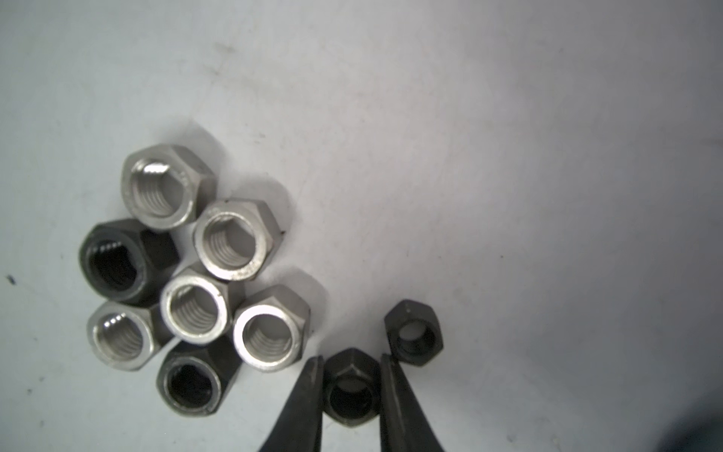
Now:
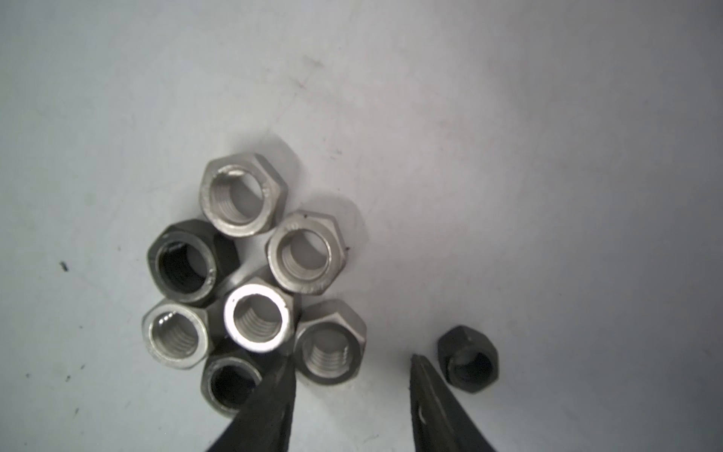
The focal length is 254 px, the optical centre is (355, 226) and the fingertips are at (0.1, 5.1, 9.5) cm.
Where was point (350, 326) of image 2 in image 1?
[287, 309]
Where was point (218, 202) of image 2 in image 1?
[142, 197]
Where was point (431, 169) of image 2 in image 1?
[356, 142]
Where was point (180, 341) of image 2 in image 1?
[130, 343]
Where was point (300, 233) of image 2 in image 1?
[231, 220]
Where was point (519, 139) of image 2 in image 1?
[439, 102]
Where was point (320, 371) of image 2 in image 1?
[264, 358]
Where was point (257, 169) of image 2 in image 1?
[174, 160]
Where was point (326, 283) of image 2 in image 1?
[256, 267]
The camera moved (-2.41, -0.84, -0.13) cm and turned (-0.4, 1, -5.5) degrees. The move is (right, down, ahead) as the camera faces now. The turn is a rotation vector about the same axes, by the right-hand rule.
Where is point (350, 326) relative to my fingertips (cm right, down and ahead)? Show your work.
Same point in image 1: (287, 309)
Lens distortion: small
Corrected for the turn = (287, 309) rotated by (0.4, -1, 5.5) degrees = (275, 300)
Disparity in x = 275 - 350 = -75 px
Pixels from centre = 275 - 355 = -80 px
Depth = (focal length · move right - pixels from centre · move ahead) / disparity = (254 · (-2.41) - (-80) · (-0.13)) / (-75) = (-612.14 - 10.4) / (-75) = -622.54 / (-75) = 8.3 cm
Right of the camera ≈ -0.2 cm
Down from the camera ≈ 3.1 cm
Offset = (right, down, depth) - fingertips = (-0.2, 3.1, 8.3) - (0.1, 5.1, 9.5) = (-0.3, -2.0, -1.2) cm
Would the fingertips close on that exact spot? no
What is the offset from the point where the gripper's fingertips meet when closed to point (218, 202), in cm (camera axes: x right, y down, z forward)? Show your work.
Same point in image 1: (142, 197)
Lens distortion: small
Corrected for the turn = (142, 197) rotated by (0.4, -1, 5.5) degrees = (138, 174)
Disparity in x = 138 - 218 = -80 px
Pixels from centre = 138 - 355 = -217 px
Depth = (focal length · move right - pixels from centre · move ahead) / disparity = (254 · (-2.41) - (-217) · (-0.13)) / (-80) = (-612.14 - 28.21) / (-80) = -640.35 / (-80) = 8.0 cm
Right of the camera = (x - centre x) · depth / focal length = (218 - 355) · 8.0 / 254 = -4.3 cm
Down from the camera = (y - centre y) · depth / focal length = (202 - 226) · 8.0 / 254 = -0.8 cm
Offset = (right, down, depth) - fingertips = (-4.3, -0.8, 8.0) - (0.1, 5.1, 9.5) = (-4.4, -5.9, -1.5) cm
Would the fingertips close on that exact spot? no
